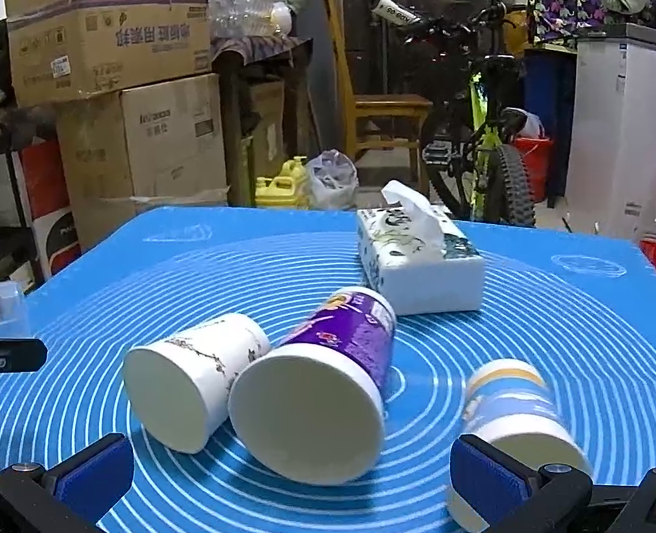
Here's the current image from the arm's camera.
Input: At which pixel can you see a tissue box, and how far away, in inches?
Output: <418, 263>, 15 inches
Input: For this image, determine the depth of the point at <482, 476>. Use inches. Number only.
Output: 4
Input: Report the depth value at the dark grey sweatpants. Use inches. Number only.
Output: not in the image
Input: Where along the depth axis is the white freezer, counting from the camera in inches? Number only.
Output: 47
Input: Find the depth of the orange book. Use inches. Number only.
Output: no orange book in this image
